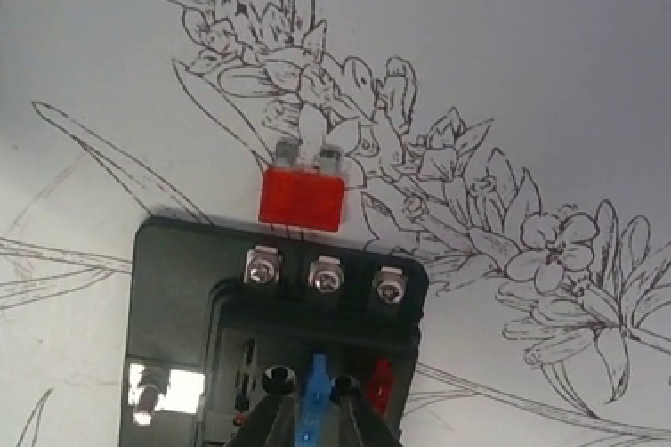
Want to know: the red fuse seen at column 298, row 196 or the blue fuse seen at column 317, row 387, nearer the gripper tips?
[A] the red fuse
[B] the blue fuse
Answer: B
